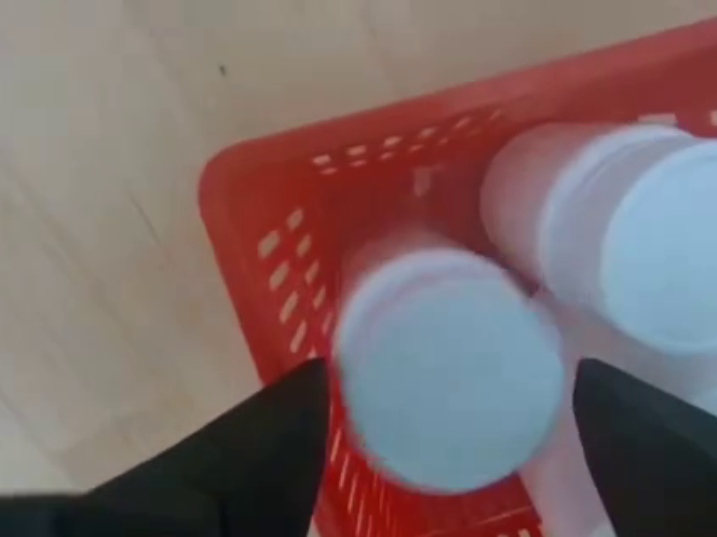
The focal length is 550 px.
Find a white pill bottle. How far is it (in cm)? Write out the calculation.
Location: (448, 365)
Opposite edges: (449, 248), (449, 493)
Span in pixels = 493 − 248 = 245 px
Actual span ≈ 4.5 cm
Depth = focal length × actual span / span in pixels = 550 × 4.5 / 245 = 10.1 cm
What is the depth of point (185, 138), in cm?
13.9
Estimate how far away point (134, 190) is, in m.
0.142
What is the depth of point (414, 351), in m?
0.094
